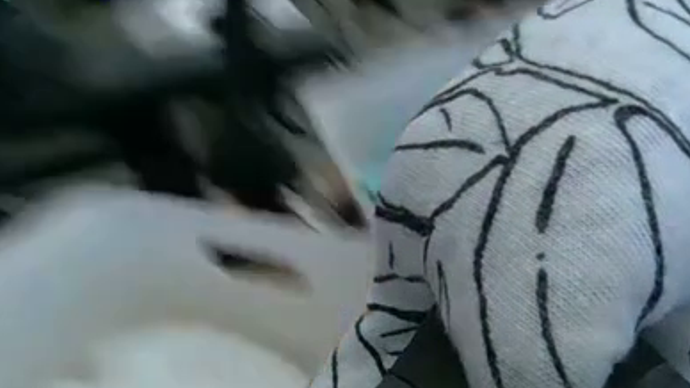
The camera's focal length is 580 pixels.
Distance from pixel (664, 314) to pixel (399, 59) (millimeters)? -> About 532 mm.
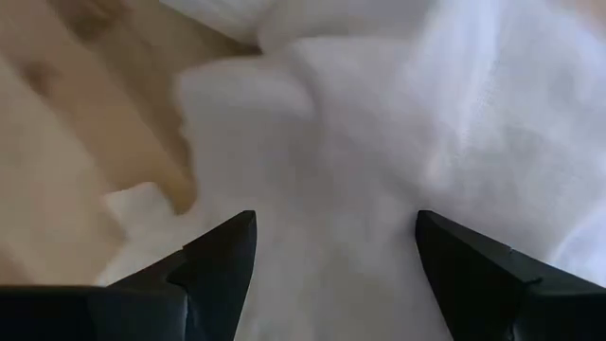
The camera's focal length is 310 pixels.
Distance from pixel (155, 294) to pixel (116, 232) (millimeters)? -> About 197 mm.
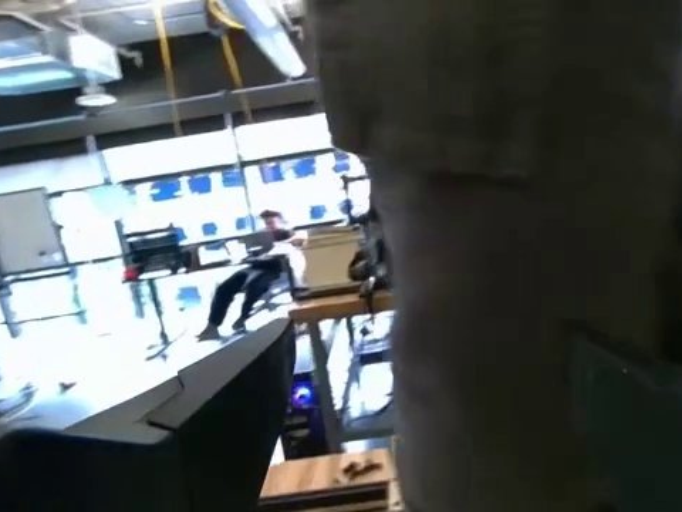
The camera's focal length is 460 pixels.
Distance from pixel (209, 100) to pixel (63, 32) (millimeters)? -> About 1117 mm.
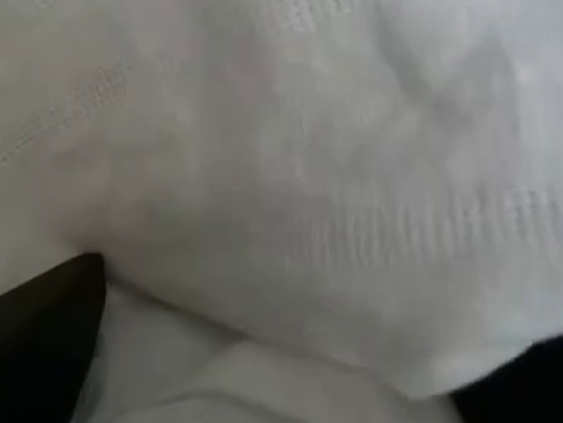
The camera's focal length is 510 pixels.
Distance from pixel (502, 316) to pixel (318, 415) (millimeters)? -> About 30 mm.
